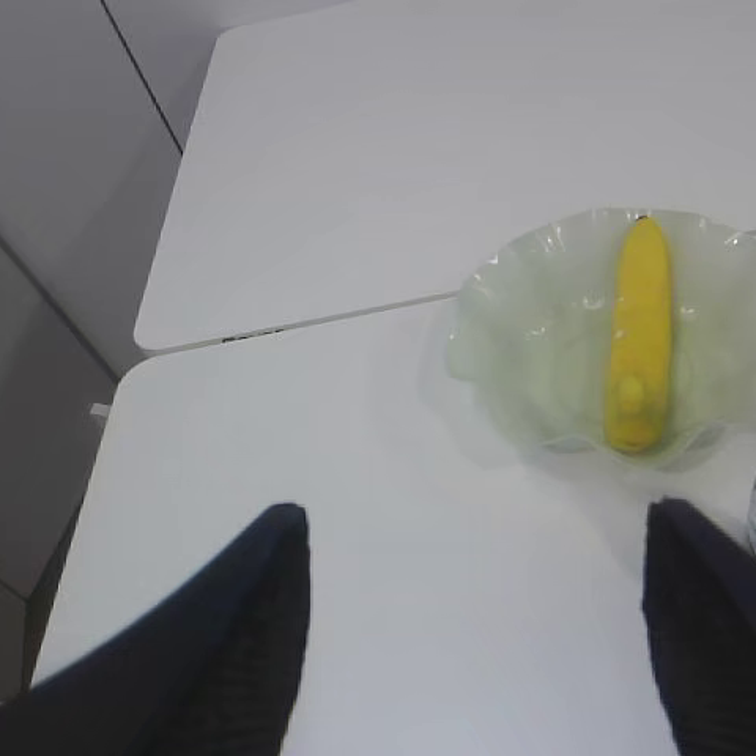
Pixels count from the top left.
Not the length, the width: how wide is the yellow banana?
About 3.5 centimeters.
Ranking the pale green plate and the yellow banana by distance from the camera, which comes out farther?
The pale green plate is deeper.
